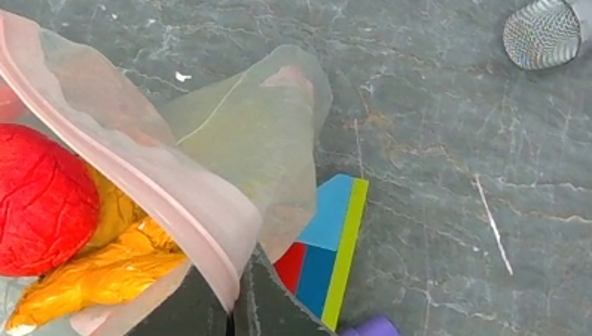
Operator: Give me the range from the camera to pixel (x=15, y=271). A rough figure will do.
Robot: ~0.27 meters
Operator: Give me the range from the camera to pixel (x=384, y=143). A rough figure will do.
Robot: ~0.44 meters
Operator: Give me the range from the camera to pixel (x=417, y=147). A rough figure will do.
Robot: ~0.44 meters
Operator: Give me the range from the camera to pixel (x=510, y=48). A rough figure will do.
Robot: ~0.45 meters
Operator: Give me the range from the camera to pixel (x=551, y=326). A rough figure will do.
Robot: ~0.43 meters
Operator: Give me the range from the camera to pixel (x=402, y=23). A rough figure will do.
Robot: ~0.46 meters
Operator: Could you work out the distance between pixel (x=417, y=147) and pixel (x=64, y=247)? A rough figure will do.
Robot: ~0.25 meters
